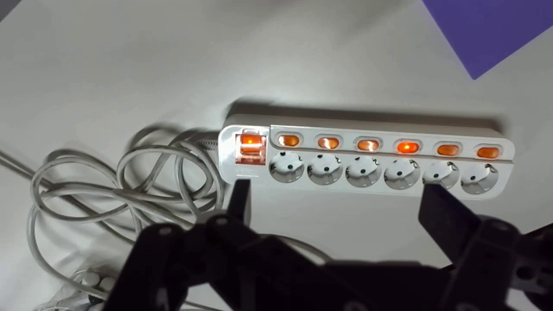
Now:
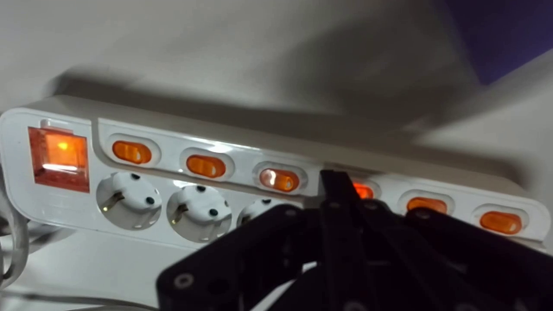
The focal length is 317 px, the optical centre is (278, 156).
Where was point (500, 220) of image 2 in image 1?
[487, 151]
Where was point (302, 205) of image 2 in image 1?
[380, 157]
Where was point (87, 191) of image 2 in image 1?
[264, 164]
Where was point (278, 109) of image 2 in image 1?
[358, 105]
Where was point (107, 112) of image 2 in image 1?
[272, 121]
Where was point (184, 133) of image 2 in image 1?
[315, 127]
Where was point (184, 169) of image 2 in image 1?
[316, 146]
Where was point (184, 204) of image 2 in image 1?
[310, 166]
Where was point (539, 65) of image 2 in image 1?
[503, 64]
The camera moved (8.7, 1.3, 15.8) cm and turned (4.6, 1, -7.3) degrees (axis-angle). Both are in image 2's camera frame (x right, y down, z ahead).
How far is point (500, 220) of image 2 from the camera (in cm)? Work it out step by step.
In image 1: (487, 151)
Lens distortion: small
With the camera's turn undone = (487, 151) rotated by (-4.6, -1, 7.3) degrees = (478, 202)
Parallax in x = 478 - 500 = -22 px
Pixels from centre = 478 - 278 = 200 px
Depth = (focal length * move right - pixels from centre * move ahead) / parallax = (317 * 8.7 - 200 * 15.8) / (-22) = (2757.9 - 3160) / (-22) = -402.1 / (-22) = 18.3 cm
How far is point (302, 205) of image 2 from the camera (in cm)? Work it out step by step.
In image 1: (380, 157)
Lens distortion: small
With the camera's turn undone = (380, 157) rotated by (-4.6, -1, 7.3) degrees = (372, 195)
Parallax in x = 372 - 302 = 70 px
Pixels from centre = 372 - 278 = 94 px
Depth = (focal length * move right - pixels from centre * move ahead) / parallax = (317 * 8.7 - 94 * 15.8) / 70 = (2757.9 - 1485.2) / 70 = 1272.7 / 70 = 18.2 cm
